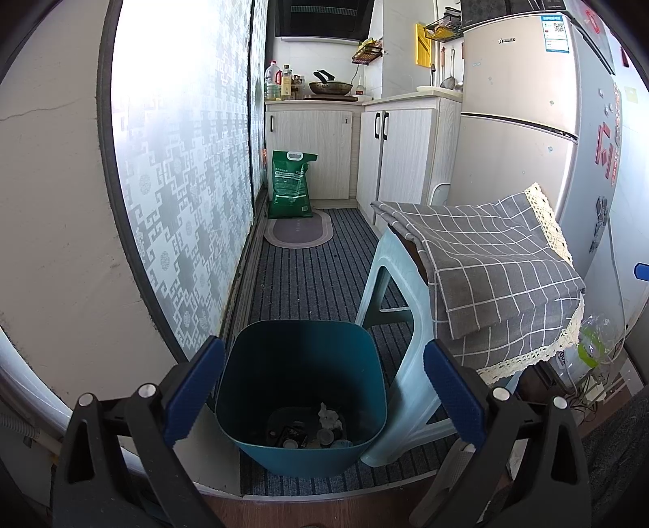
Roughly how far is the grey checked cloth at pixel (487, 260) from the green bag at pixel (291, 185) in the actual scene (cm)? Return JSON. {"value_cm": 132.7}
Measure the straight-line distance from the pale plastic stool at pixel (420, 314) to the spot at (165, 289). (in cm) Return JSON. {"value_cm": 35.6}
Between the green bag at pixel (291, 185) and the grey checked cloth at pixel (487, 260), what's closest to the camera? Return JSON. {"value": "grey checked cloth"}
i need the depth for the pale plastic stool at pixel (420, 314)
(in cm) Return JSON. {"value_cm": 29.6}
Guess how far the teal bin at pixel (300, 390) is from the lens. (in cm) Return JSON. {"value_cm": 50.9}
